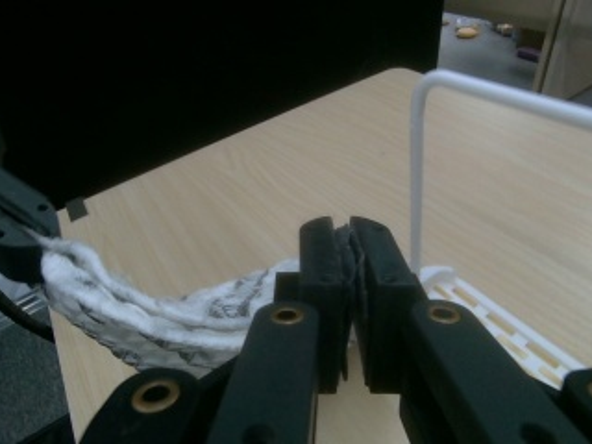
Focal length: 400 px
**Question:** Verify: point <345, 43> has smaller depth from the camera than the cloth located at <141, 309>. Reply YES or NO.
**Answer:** NO

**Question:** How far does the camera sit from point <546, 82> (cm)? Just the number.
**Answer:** 152.1

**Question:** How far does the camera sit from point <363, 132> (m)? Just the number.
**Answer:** 0.530

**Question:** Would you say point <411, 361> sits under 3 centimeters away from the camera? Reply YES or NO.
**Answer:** NO

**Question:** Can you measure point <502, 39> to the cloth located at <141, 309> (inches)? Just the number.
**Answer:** 102.7

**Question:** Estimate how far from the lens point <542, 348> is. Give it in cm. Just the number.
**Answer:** 26.6

